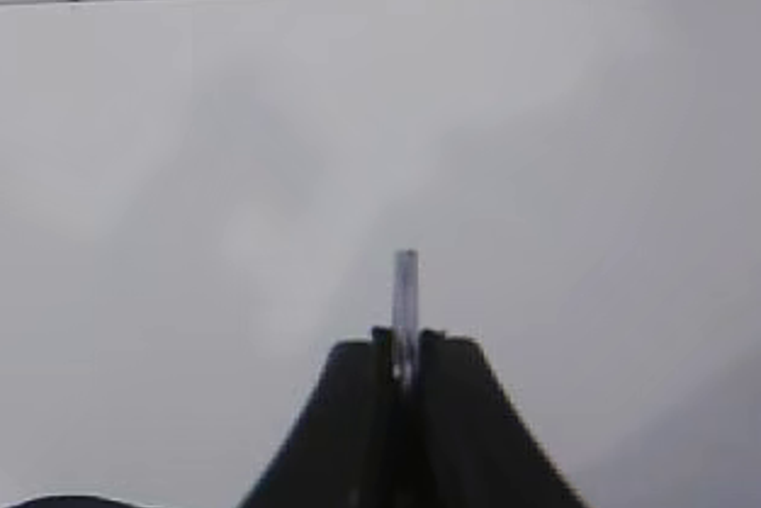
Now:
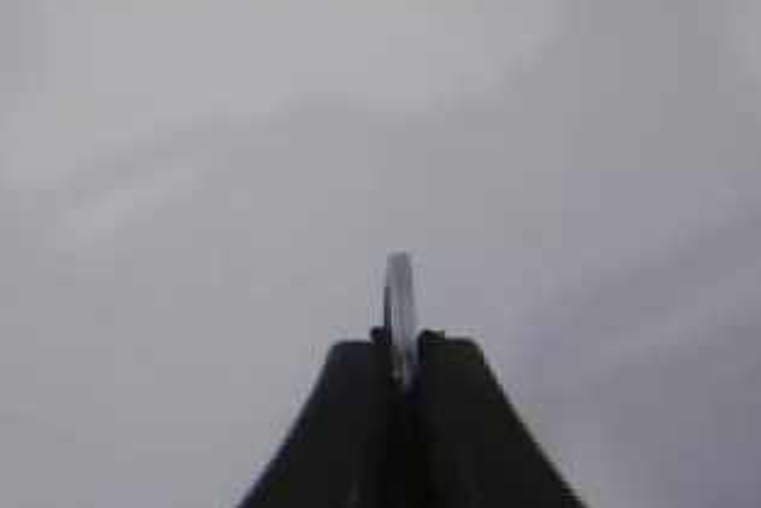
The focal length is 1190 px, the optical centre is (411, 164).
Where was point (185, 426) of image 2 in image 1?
hidden
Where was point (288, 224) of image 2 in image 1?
[430, 246]
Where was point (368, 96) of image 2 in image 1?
[503, 123]
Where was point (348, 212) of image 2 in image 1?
[488, 234]
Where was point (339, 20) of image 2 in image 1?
[471, 51]
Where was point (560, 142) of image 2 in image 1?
[694, 165]
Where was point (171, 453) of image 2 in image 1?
hidden
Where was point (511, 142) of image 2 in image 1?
[645, 165]
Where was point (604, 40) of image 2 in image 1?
[734, 65]
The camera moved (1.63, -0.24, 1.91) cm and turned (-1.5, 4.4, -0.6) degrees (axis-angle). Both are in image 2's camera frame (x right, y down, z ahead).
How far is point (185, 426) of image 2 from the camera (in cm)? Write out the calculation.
Match in image 1: hidden, so can't triangulate
Depth ≈ 37.3 cm
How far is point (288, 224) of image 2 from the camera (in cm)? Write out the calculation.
Match in image 1: (430, 246)
Lens distortion: small
With the camera's turn undone = (430, 246) rotated by (1.5, -4.4, 0.6) degrees = (338, 215)
Disparity in x = 338 - 288 = 50 px
Pixels from centre = 338 - 411 = -73 px
Depth = (focal length * move right - pixels from centre * move ahead) / disparity = (1190 * 1.63 - (-73) * 1.91) / 50 = (1939.7 - (-139.43)) / 50 = 2079.13 / 50 = 41.6 cm
